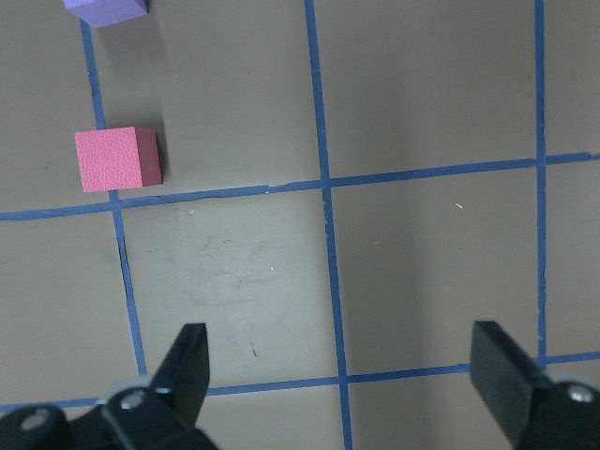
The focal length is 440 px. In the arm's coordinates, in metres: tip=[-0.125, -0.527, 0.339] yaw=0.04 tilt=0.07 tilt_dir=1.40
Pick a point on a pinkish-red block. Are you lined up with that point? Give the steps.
Pinkish-red block: pixel (117, 157)
Spot straight below the gripper: (320, 215)
Offset right in the picture ≈ -0.198 m
Offset up in the picture ≈ 0.067 m
Picture right, in the arm's axes = (cos(yaw), sin(yaw)) = (cos(0.04), sin(0.04)) = (0.999, 0.040)
Picture up, in the arm's axes = (-sin(yaw), cos(yaw)) = (-0.040, 0.999)
Move = offset right × picture right + offset up × picture up = -0.198 × (0.999, 0.040) + 0.067 × (-0.040, 0.999) = (-0.200, 0.059) m
Target = tip + move = (-0.125, -0.527) + (-0.200, 0.059) = (-0.325, -0.468) m
Length of the move = √((-0.200)² + 0.059²) = 0.209 m
Lined up (within 0.02 m)? 0.209 ≥ 0.02, so no
